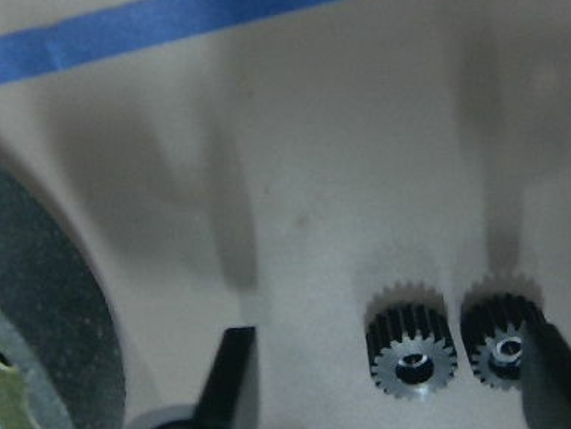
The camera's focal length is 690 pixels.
Along the approach axis only, how far from the fingertips to the bearing gear at column 411, row 351? In centimeters, please. Answer: 0.5 centimetres more.
How far left or right of the fingertips is the bearing gear at column 411, row 351? In centimeters, please. Answer: Should be 0.6 centimetres to the right.
